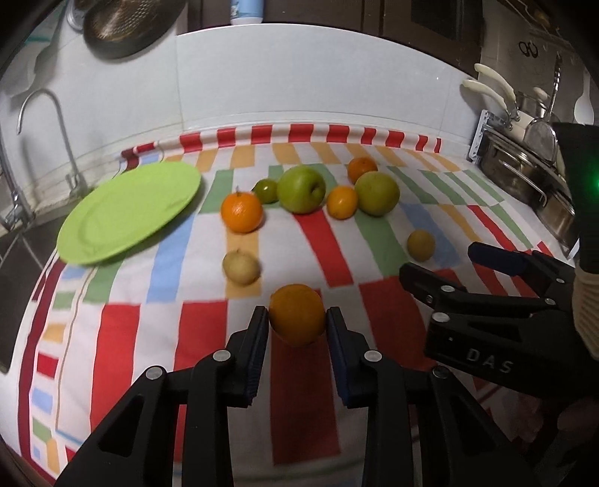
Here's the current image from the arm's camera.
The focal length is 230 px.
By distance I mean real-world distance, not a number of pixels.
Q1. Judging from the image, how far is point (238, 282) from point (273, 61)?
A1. Roughly 39.2 cm in a straight line.

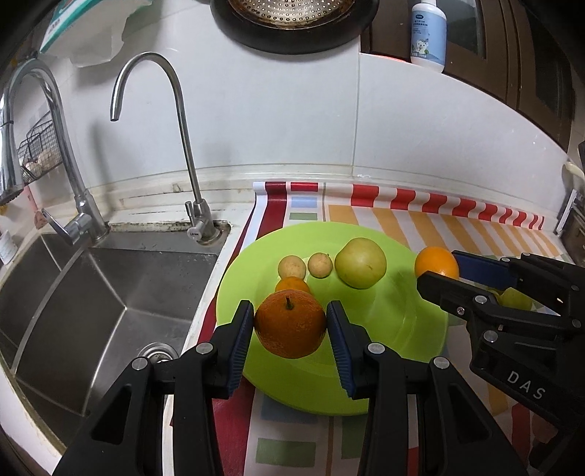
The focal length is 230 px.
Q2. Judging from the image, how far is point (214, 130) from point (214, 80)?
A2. Roughly 8.5 cm in a straight line.

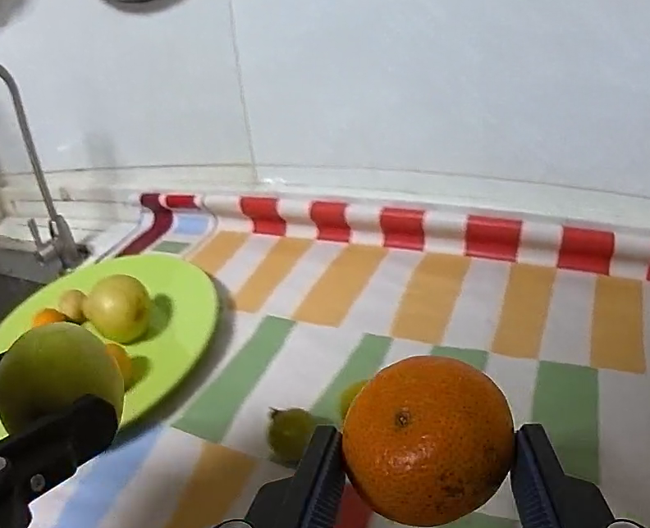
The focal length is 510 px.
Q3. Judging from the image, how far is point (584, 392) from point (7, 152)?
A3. Roughly 79.0 cm in a straight line.

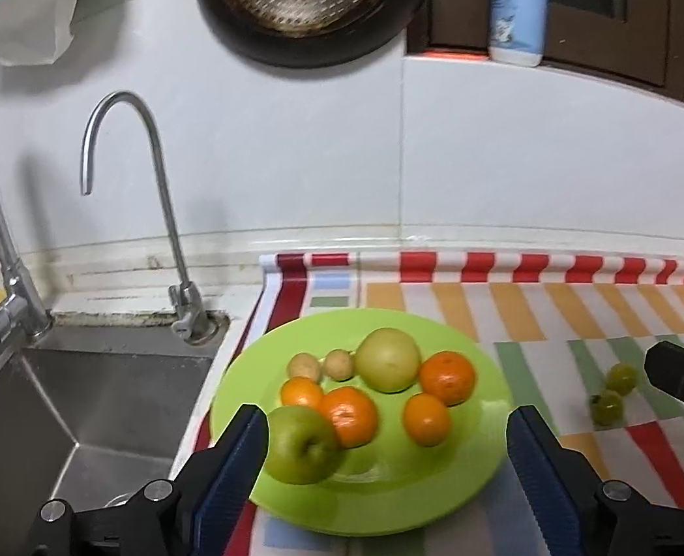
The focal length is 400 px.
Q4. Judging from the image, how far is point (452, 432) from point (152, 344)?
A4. Roughly 32.7 cm in a straight line.

